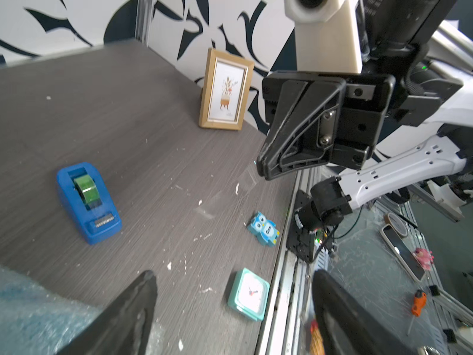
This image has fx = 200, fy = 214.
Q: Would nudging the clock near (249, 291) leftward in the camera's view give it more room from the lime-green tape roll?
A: no
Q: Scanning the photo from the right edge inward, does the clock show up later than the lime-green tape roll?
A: no
